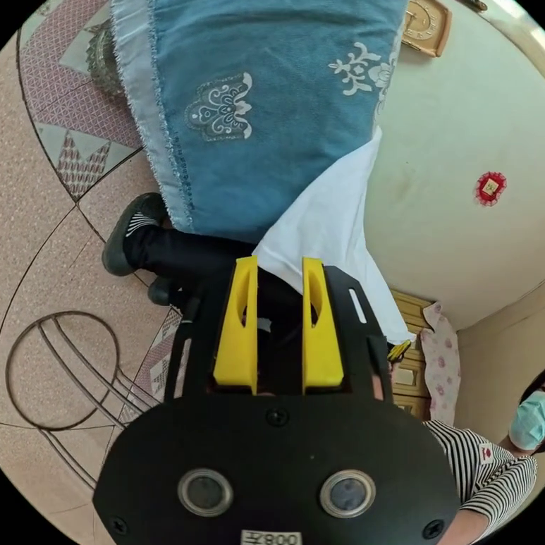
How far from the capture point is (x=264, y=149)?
8.16 inches

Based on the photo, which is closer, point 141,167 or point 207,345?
point 207,345

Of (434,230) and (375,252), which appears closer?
(434,230)

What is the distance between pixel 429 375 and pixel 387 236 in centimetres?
148.0

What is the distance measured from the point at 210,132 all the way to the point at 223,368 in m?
0.25

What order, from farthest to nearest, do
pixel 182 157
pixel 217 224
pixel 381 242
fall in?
pixel 381 242, pixel 217 224, pixel 182 157

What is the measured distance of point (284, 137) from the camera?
0.624 ft

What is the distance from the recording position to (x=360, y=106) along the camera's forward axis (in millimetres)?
145

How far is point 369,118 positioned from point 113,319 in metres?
0.80

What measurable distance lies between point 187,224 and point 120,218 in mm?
239

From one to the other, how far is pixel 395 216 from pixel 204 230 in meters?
1.32

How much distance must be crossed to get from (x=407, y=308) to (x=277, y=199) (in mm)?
2074

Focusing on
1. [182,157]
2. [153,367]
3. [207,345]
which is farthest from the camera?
[153,367]

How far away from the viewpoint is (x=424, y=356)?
1.56m

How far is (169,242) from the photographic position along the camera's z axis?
0.35m

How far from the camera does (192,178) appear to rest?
266 mm

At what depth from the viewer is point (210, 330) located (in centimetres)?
7.7

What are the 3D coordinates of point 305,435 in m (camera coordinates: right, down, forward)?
(0.009, 0.044, 0.043)

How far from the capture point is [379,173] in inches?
38.78

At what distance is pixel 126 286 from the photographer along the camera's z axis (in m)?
0.55

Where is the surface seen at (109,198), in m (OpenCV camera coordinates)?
(-0.418, -0.186, 0.383)

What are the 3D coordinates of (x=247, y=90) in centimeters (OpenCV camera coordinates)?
(-2.6, -18.5, 15.0)

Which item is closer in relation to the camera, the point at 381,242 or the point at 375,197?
the point at 375,197
